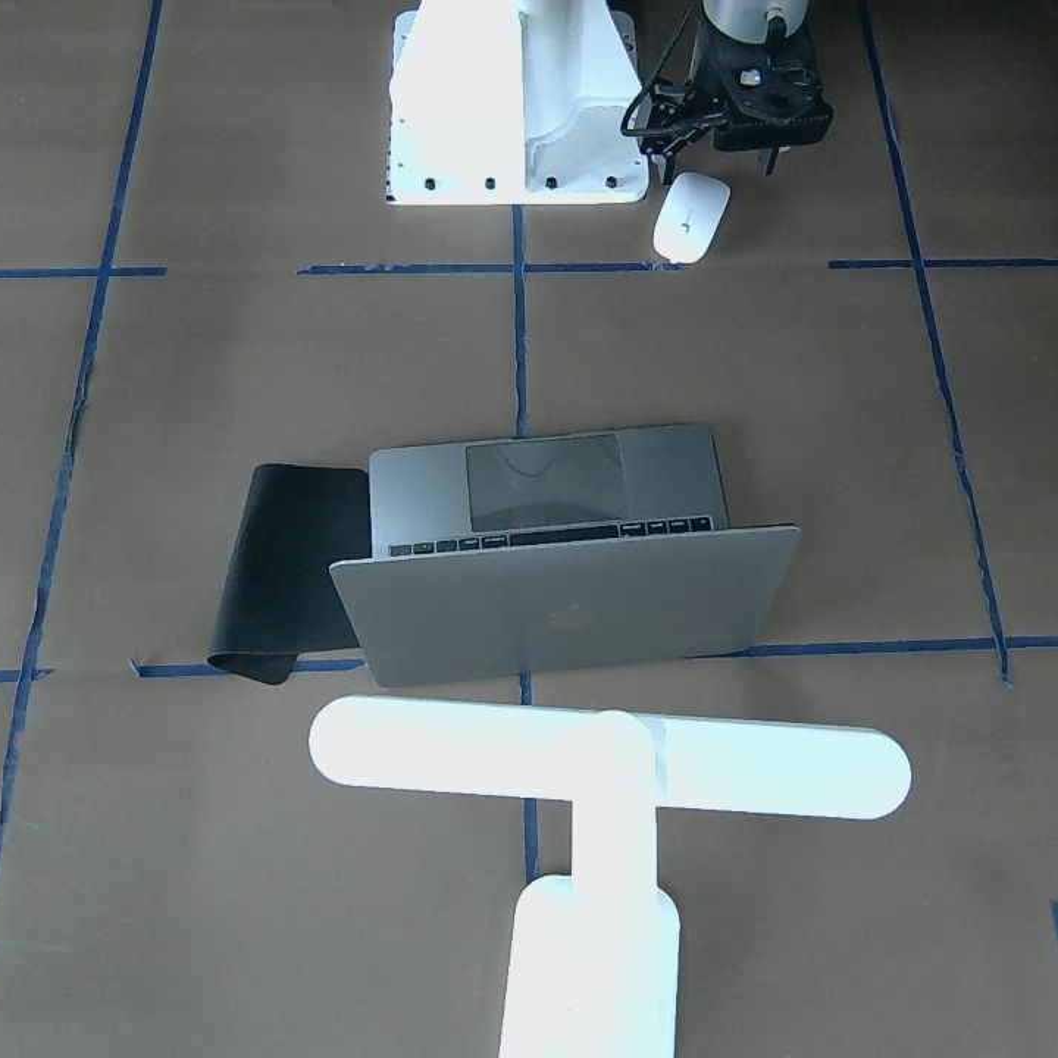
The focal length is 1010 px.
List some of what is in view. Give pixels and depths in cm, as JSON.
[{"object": "grey laptop", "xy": [485, 562], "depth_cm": 65.0}, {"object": "black mouse pad", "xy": [281, 601], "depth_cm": 83.8}, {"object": "white desk lamp", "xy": [592, 964], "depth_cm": 42.3}]
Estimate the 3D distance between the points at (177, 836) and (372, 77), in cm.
78.9
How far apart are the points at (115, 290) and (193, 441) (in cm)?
19.0
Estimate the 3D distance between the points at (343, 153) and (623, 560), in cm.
63.1
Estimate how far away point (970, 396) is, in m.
0.96
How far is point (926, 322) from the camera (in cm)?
99.4
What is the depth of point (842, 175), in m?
1.06
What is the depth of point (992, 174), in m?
1.07
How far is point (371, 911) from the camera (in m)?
0.75
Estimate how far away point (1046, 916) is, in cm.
76.7
